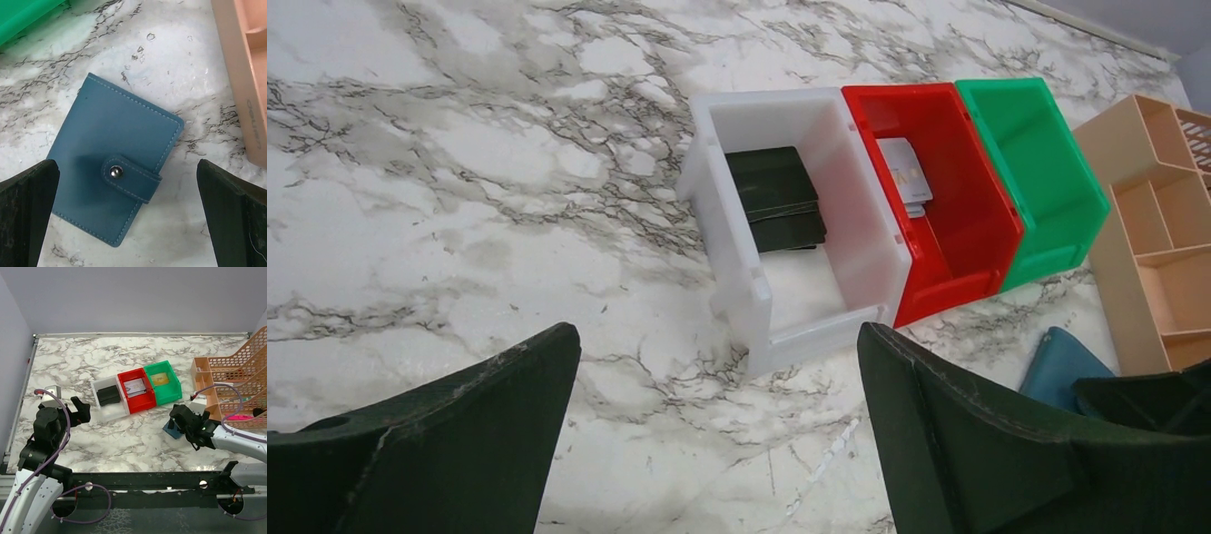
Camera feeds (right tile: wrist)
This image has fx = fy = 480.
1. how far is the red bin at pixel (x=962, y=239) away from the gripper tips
337 mm
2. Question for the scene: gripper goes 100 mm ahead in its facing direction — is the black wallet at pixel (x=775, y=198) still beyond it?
yes
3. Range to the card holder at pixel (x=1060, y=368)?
435 mm
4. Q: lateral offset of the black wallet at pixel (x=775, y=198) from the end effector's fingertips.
right: 34 mm
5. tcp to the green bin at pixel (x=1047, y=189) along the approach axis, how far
275 mm
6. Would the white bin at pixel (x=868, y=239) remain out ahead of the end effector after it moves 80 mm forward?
yes
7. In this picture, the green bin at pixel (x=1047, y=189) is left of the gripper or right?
right
